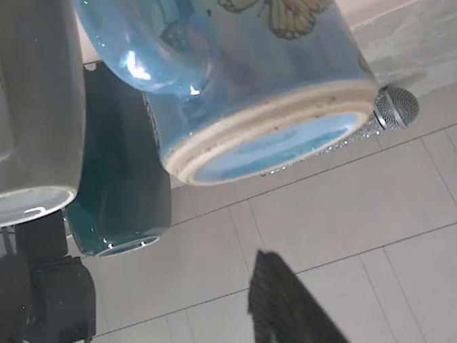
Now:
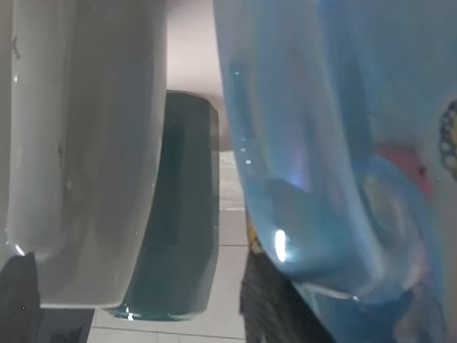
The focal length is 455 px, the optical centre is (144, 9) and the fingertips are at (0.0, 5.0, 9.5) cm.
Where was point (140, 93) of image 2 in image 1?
[56, 42]
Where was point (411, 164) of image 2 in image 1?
[204, 11]
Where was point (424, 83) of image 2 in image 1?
out of view
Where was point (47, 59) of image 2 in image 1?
out of view
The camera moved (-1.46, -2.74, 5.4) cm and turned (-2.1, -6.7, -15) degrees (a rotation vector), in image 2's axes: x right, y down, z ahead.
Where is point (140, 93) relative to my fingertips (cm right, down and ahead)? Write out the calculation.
Match in image 1: (56, 42)
Lens distortion: small
With the camera's turn undone = (56, 42) rotated by (2.1, 6.7, 15) degrees = (106, 8)
Disparity in y = 8 - 93 = -85 px
Pixels from centre = 8 - 9 = -1 px
Depth = (focal length * move down - pixels from centre * move ahead) / disparity = (455 * (-2.74) - (-1) * 5.4) / (-85) = (-1246.7 - (-5.4)) / (-85) = -1241.3 / (-85) = 14.6 cm
Right of the camera ~ -0.1 cm
Down from the camera ~ 2.5 cm
From the fingertips = (right, down, depth) - fingertips = (-0.1, 2.5, 14.6) - (0.0, 5.0, 9.5) = (-0.1, -2.5, 5.1) cm
If I closed now, would that point be between the fingertips? no
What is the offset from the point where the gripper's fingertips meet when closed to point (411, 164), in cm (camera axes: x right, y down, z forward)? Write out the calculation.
Match in image 1: (204, 11)
Lens distortion: small
With the camera's turn undone = (204, 11) rotated by (2.1, 6.7, 15) degrees = (258, 17)
Disparity in x = 258 - 411 = -153 px
Pixels from centre = 258 - 144 = 114 px
Depth = (focal length * move right - pixels from centre * move ahead) / disparity = (455 * (-1.46) - 114 * 5.4) / (-153) = (-664.3 - 615.6) / (-153) = -1279.9 / (-153) = 8.4 cm
Right of the camera ~ 4.9 cm
Down from the camera ~ 2.7 cm
From the fingertips = (right, down, depth) - fingertips = (4.9, 2.7, 8.4) - (0.0, 5.0, 9.5) = (4.9, -2.3, -1.1) cm
If I closed now, would that point be between the fingertips? no
